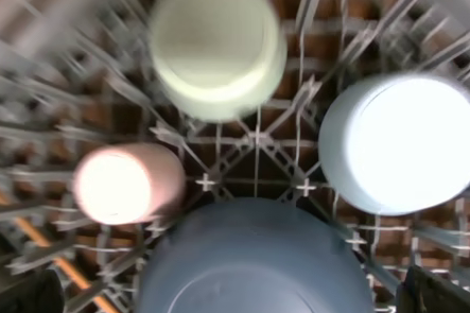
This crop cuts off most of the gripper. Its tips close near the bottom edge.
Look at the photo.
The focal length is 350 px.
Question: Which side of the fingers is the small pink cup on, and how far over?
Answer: 6.9 centimetres to the left

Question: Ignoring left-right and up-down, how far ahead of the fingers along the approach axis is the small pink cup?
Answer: 15.2 centimetres

